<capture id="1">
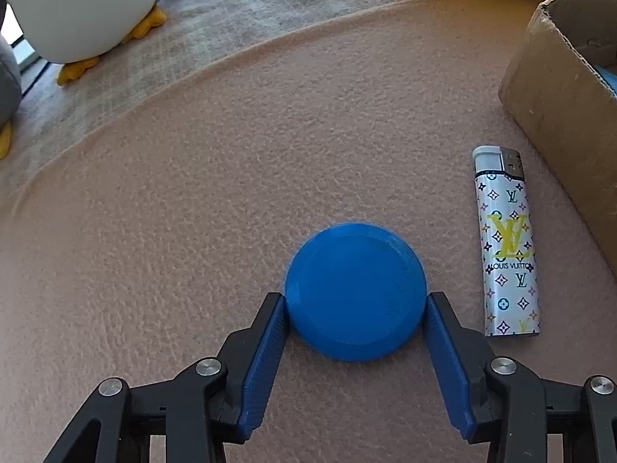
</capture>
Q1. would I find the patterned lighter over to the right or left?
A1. right

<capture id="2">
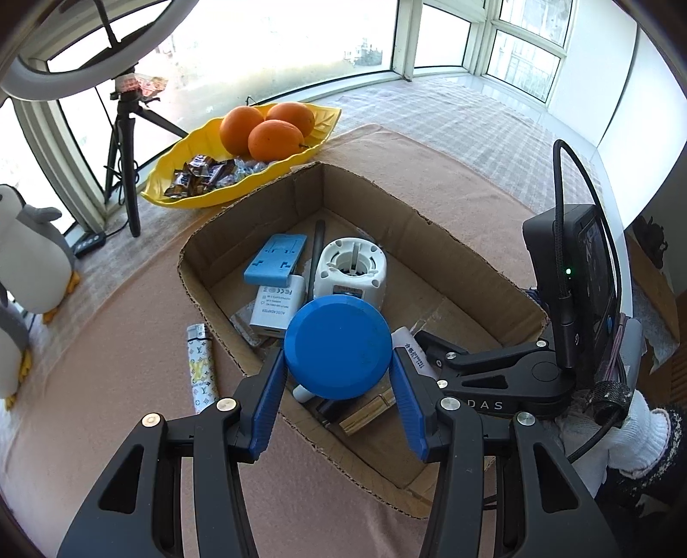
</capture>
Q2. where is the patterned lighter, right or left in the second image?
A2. left

